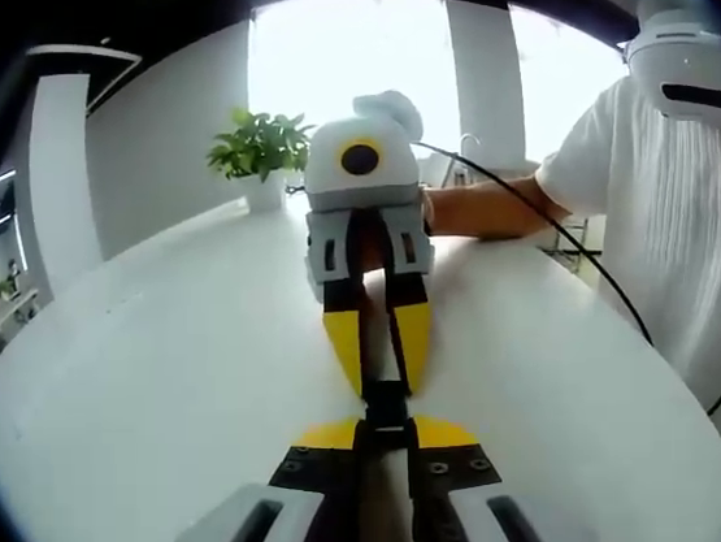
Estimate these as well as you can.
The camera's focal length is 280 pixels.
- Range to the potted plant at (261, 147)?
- ~73.1 cm.
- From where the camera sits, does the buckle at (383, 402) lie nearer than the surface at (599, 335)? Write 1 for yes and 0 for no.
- 1
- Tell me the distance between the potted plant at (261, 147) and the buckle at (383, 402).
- ~80.4 cm.
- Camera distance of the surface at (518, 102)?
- ~162.9 cm.
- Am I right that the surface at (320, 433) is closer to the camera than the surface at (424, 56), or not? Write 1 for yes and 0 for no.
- 1
